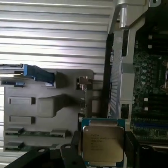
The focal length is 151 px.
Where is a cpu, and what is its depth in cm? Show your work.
Location: (103, 146)
Edge pixels: (101, 166), (103, 118)
Size in the image = sqrt((103 - 101)**2 + (166 - 118)**2) = 48 px
True size ~ 4.6 cm
Depth = focal length * true size / size in the image = 151 * 4.6 / 48 = 14.5 cm
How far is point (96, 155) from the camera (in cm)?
14.3
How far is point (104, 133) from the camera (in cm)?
14.3
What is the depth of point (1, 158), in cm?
37.9
